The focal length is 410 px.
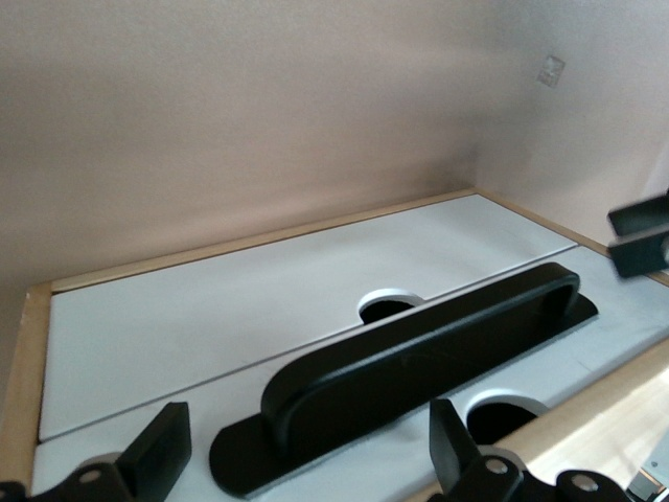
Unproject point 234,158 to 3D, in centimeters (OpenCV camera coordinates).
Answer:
(-6.4, -6.0, 25.1)

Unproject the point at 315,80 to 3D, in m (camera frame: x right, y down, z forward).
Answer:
(-0.014, -0.109, 0.251)

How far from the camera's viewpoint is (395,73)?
0.28 m

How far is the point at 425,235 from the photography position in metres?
0.30

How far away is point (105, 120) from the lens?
0.676 feet

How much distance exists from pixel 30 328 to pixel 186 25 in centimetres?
17.2

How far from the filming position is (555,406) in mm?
168

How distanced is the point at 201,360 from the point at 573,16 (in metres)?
0.39

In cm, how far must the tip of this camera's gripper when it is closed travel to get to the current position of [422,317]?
5.9

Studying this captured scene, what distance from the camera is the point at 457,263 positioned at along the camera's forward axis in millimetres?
272

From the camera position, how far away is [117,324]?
212 millimetres

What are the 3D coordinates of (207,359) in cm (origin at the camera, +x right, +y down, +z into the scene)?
(-6.3, 5.0, 19.5)

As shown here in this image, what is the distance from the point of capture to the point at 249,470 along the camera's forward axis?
143 mm

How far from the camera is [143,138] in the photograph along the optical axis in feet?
0.72

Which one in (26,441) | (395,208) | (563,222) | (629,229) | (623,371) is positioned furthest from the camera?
(563,222)

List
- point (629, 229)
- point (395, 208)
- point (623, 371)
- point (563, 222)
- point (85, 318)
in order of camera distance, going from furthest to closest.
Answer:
point (563, 222) → point (395, 208) → point (629, 229) → point (85, 318) → point (623, 371)

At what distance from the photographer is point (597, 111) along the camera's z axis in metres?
0.41

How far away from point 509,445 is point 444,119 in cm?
24.6

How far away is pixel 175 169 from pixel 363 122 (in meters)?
0.13

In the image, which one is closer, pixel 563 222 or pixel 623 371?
pixel 623 371

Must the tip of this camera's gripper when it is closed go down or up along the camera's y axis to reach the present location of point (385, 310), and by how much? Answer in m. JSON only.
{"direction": "up", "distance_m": 0.030}

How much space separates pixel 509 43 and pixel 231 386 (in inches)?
12.48

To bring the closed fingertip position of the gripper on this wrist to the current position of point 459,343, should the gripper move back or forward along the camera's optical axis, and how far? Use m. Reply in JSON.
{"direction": "forward", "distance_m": 0.029}

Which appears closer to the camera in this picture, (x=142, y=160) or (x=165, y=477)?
(x=165, y=477)

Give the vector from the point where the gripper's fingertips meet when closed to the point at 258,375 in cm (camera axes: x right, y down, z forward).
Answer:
(-2.6, -0.7, 2.3)

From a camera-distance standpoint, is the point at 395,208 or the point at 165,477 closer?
the point at 165,477

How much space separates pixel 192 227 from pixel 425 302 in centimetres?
15.3
